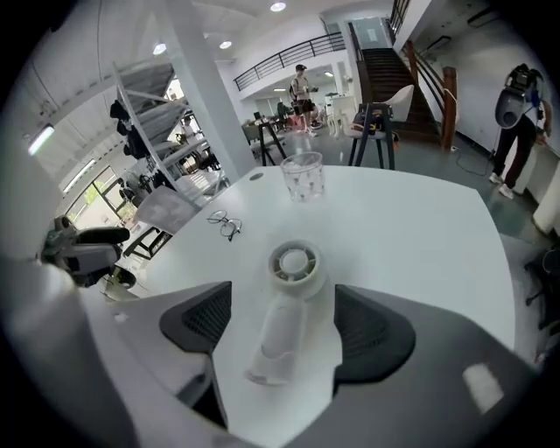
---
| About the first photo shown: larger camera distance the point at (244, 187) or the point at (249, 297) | the point at (244, 187) |
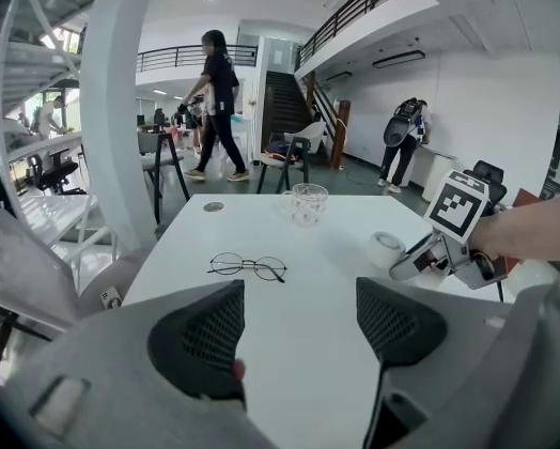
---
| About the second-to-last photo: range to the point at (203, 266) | 23.9 centimeters |
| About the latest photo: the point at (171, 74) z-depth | 353.5 centimeters |
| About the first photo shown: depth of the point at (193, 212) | 84.1 centimeters |
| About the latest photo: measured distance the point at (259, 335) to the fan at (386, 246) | 23.6 centimeters |
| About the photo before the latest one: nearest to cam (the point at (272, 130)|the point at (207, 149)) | the point at (272, 130) |
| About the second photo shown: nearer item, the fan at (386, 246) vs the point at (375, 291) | the point at (375, 291) |
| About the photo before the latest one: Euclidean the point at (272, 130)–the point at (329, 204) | 119.2 centimeters |
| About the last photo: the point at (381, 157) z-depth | 285.5 centimeters |
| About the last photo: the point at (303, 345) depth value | 18.4 centimeters |
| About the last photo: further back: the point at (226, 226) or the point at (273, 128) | the point at (273, 128) |
